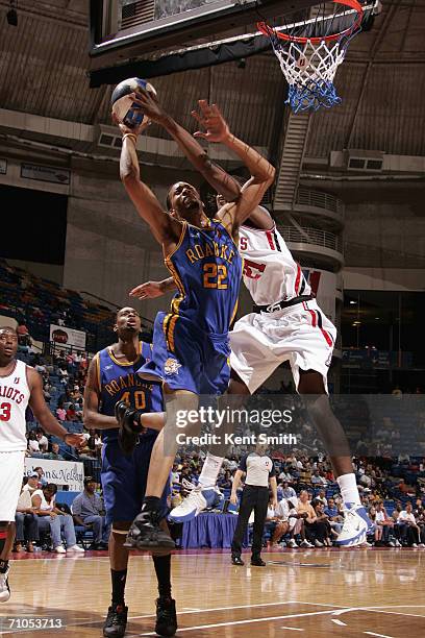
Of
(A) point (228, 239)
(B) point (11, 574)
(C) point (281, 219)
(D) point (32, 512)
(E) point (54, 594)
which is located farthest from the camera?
(C) point (281, 219)

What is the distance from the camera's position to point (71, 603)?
6777mm

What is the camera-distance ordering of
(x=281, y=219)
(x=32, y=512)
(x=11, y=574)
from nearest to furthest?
(x=11, y=574) → (x=32, y=512) → (x=281, y=219)

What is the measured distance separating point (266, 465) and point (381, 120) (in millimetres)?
17498

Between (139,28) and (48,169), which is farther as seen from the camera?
(48,169)

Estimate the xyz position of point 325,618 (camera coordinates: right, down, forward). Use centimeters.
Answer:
(83, 219, 614)

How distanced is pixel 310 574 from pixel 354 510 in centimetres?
505

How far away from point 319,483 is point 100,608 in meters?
4.80

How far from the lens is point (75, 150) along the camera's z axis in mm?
24859

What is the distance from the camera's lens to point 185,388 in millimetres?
4730

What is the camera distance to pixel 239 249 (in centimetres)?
561

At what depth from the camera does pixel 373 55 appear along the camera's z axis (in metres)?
24.1

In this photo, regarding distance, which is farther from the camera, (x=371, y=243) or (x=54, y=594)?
(x=371, y=243)

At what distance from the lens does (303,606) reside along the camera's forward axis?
6.86m

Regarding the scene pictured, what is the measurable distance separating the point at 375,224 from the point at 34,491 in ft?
58.9

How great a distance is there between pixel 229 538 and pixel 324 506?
3.93m

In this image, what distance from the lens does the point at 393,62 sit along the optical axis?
79.6 feet

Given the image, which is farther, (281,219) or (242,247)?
(281,219)

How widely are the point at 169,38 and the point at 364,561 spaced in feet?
31.1

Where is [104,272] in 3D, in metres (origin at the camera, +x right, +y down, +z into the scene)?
(-3.26, -1.40, 25.42)

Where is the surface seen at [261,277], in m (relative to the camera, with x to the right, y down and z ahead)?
(0.37, -0.31, 6.33)

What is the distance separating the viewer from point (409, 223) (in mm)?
27281

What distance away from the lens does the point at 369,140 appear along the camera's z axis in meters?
25.8
